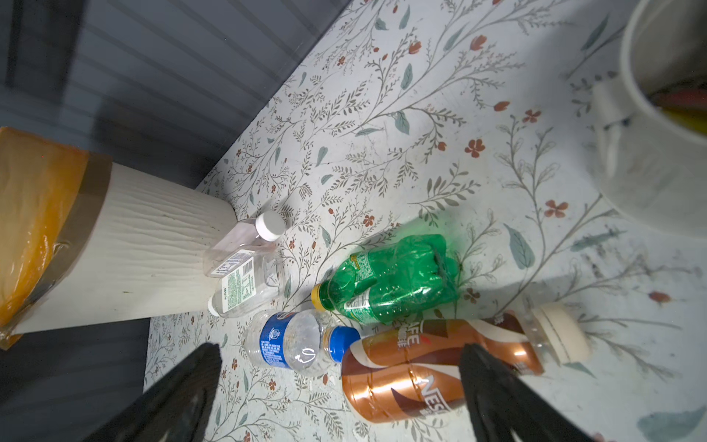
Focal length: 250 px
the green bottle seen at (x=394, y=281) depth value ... 20.7 cm
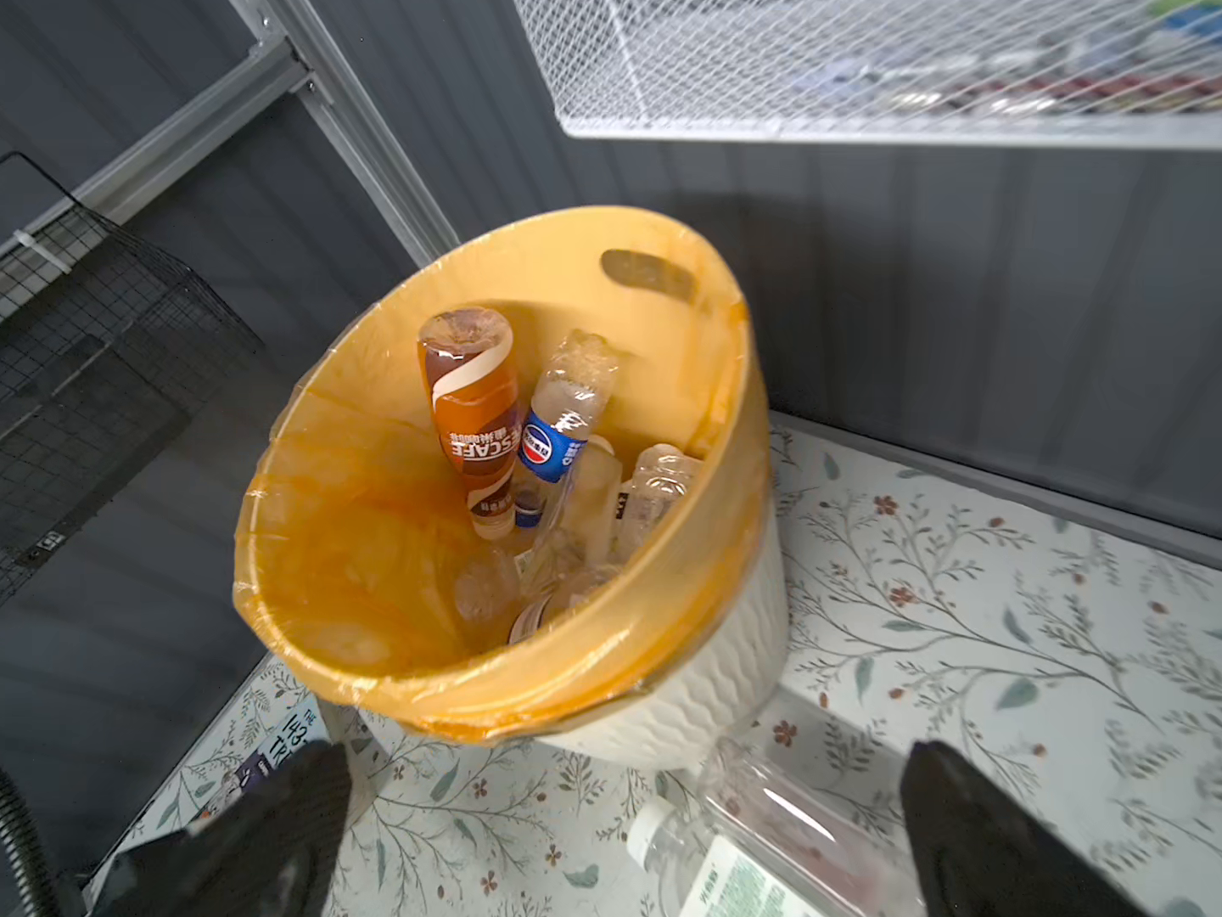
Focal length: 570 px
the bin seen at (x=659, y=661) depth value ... 23.7 cm
